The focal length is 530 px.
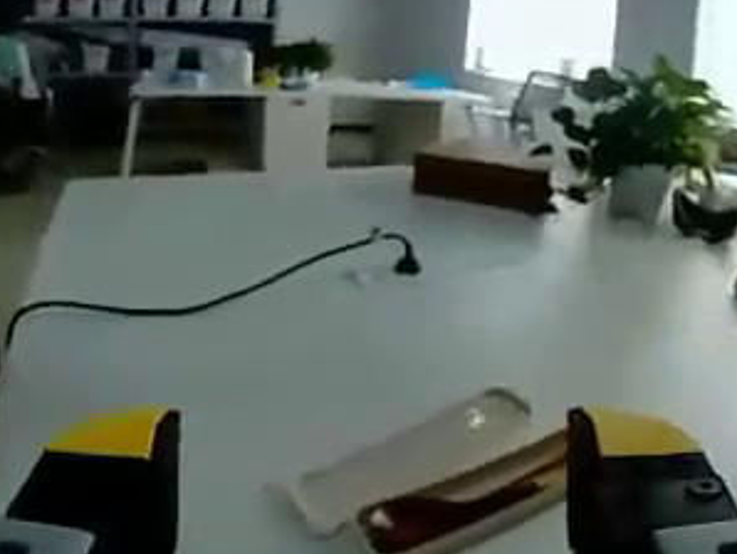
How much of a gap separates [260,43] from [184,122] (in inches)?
53.60

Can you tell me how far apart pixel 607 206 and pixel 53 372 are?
1151mm

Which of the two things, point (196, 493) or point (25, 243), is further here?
point (25, 243)

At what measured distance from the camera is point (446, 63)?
4.817 metres

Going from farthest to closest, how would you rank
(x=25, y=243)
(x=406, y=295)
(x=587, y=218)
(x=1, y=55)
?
1. (x=1, y=55)
2. (x=25, y=243)
3. (x=587, y=218)
4. (x=406, y=295)

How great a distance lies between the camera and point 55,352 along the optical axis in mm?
495

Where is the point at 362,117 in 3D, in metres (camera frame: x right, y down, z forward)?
(-0.063, -1.436, 4.583)

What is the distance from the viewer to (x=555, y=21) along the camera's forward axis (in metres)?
3.427

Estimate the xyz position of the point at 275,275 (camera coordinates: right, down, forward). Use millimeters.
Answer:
(-120, 0, 674)

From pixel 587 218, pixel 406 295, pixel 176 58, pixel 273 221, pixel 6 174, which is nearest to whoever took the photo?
pixel 406 295

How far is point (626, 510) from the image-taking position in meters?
0.074

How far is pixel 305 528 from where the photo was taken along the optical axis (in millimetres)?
353

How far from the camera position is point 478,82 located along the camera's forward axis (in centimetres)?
436.6

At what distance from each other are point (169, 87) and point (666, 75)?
2.898 m

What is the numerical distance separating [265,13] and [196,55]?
3.010ft

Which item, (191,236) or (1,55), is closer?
(191,236)

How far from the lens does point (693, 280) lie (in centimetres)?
76.7

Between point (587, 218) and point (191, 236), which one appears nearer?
point (191, 236)

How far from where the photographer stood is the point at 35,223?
2.886 m

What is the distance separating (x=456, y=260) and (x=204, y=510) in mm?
571

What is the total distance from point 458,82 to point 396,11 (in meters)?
1.618

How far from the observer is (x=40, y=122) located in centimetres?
385.9

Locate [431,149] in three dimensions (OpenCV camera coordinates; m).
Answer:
(0.140, -0.282, 1.135)
